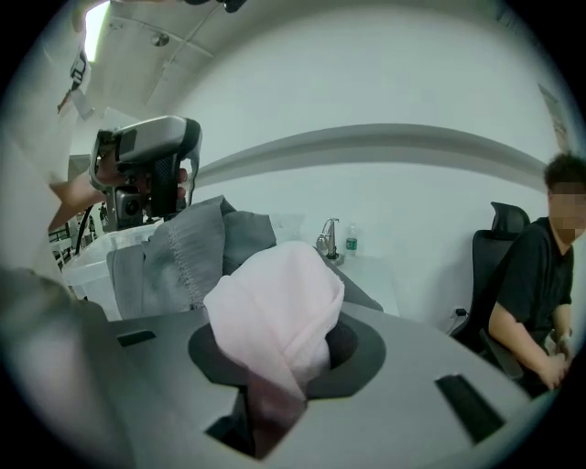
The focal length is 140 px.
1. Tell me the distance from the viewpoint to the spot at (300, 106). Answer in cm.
64.0 centimetres
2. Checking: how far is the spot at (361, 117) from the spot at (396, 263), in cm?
82.7 centimetres
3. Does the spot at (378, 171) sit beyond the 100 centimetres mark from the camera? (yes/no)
no
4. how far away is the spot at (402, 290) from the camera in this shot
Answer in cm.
71.2 centimetres
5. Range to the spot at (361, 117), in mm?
522 millimetres
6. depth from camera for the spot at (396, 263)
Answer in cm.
71.4 centimetres
